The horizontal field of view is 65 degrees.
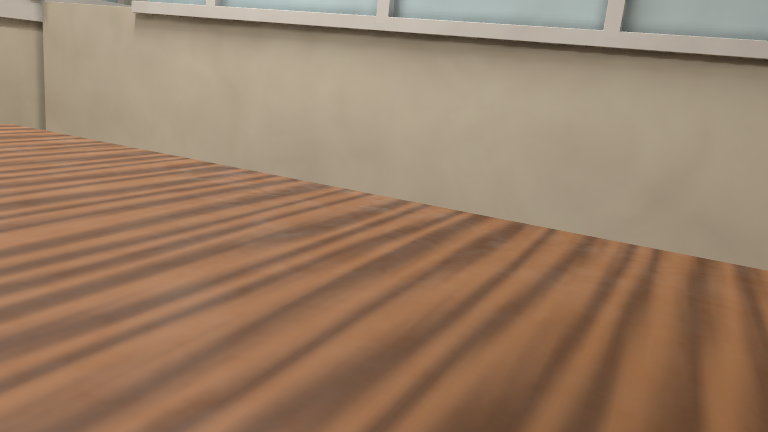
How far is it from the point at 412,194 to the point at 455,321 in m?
1.965

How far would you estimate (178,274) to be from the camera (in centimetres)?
40.8

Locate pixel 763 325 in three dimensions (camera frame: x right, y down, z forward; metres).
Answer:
(0.264, 0.076, 0.424)

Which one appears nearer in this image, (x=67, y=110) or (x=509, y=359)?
(x=509, y=359)

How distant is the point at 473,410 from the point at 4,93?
336.3 centimetres

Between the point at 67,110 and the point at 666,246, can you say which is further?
the point at 67,110

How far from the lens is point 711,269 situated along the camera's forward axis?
553 mm

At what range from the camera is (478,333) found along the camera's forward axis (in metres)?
0.362

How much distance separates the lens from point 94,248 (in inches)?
17.39

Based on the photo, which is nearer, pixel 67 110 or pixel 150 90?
pixel 150 90

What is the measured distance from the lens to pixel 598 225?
205.9 cm

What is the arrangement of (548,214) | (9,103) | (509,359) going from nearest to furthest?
(509,359) → (548,214) → (9,103)

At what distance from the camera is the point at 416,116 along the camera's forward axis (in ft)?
7.460

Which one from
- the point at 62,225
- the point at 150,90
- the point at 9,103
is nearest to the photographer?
the point at 62,225

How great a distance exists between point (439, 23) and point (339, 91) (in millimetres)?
488

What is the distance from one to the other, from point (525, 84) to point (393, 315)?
184.6 cm

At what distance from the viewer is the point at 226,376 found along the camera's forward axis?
0.285m

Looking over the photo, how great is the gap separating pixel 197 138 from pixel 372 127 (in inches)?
34.78

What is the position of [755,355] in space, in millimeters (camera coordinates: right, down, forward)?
(226, 85, 371)

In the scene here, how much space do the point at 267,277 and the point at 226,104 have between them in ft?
7.751

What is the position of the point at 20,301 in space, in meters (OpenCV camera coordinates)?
(-0.204, 0.048, 0.342)

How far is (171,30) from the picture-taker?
2.703 metres

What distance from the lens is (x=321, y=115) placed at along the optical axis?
2448 millimetres
